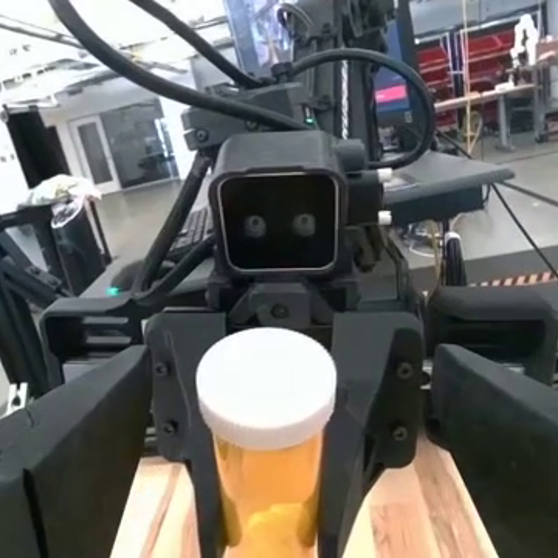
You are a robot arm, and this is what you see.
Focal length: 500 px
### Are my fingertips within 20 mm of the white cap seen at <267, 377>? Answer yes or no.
yes

